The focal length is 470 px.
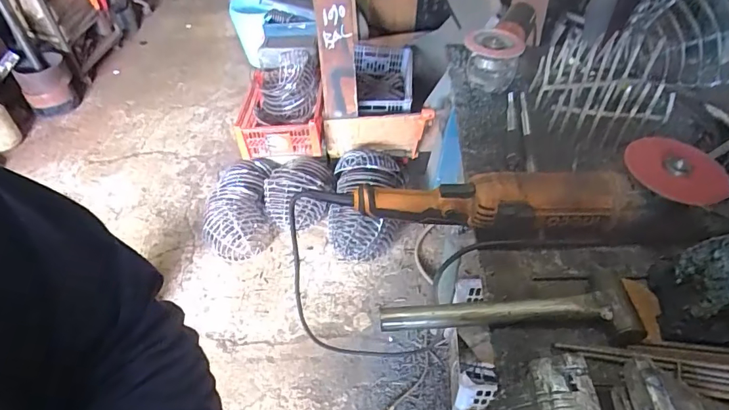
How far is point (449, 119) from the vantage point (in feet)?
5.33

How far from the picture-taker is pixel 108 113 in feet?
7.29

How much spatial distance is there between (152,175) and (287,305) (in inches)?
36.40

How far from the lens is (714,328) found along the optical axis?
0.42m

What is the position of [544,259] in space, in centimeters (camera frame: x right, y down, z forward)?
(20.1, 6.1, 52.5)

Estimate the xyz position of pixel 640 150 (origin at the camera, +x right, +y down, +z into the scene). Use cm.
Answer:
(29.9, -5.9, 50.8)

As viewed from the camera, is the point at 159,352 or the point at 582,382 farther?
the point at 159,352

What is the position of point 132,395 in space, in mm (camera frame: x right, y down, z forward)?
(-135, 111, 273)

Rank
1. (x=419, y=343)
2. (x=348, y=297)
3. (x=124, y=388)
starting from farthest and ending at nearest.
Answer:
(x=348, y=297) → (x=419, y=343) → (x=124, y=388)

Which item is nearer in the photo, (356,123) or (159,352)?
(159,352)

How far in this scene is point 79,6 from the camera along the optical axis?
2.28m

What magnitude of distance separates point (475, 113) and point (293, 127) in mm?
1100

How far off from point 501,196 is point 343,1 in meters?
1.15

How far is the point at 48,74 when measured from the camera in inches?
85.42

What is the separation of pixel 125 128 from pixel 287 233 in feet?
3.56

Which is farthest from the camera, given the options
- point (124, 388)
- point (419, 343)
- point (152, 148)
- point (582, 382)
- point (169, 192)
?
point (152, 148)

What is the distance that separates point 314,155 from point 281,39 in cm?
63.1

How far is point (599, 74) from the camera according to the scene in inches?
27.10

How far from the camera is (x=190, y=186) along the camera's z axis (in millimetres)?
1924

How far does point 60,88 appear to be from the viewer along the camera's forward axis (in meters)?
2.19

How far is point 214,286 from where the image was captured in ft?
5.22

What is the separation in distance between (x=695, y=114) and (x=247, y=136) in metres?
1.37

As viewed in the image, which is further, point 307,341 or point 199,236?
point 199,236
